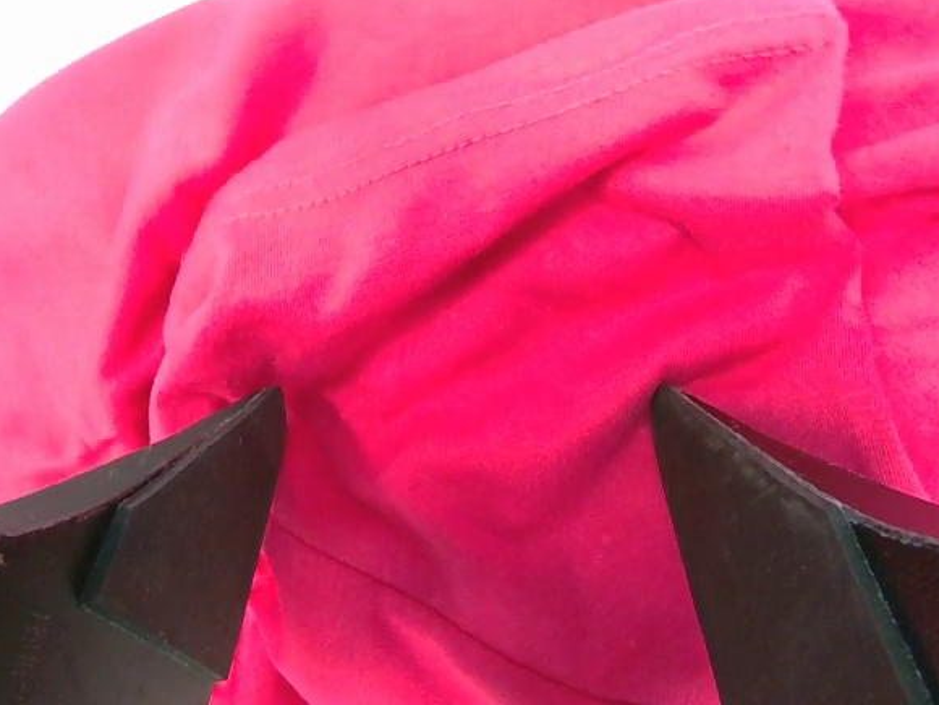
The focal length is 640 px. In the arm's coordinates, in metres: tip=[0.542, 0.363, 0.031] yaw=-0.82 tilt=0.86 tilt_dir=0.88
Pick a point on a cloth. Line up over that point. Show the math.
Cloth: pixel (462, 203)
Where the gripper would land: (466, 402)
Offset right in the picture ~ 0.004 m
Offset up in the picture ~ 0.042 m
Picture right, in the arm's axes = (cos(yaw), sin(yaw)) = (cos(-0.82), sin(-0.82)) = (0.682, -0.731)
Picture up, in the arm's axes = (-sin(yaw), cos(yaw)) = (0.731, 0.682)
Move = offset right * picture right + offset up * picture up = 0.004 * (0.682, -0.731) + 0.042 * (0.731, 0.682) = (0.033, 0.026) m
New position = tip + move = (0.542, 0.363) + (0.033, 0.026) = (0.575, 0.389) m
Distance to move = sqrt(0.033**2 + 0.026**2) = 0.042 m
Lined up already (within 0.02 m)? 0.042 >= 0.02, so no
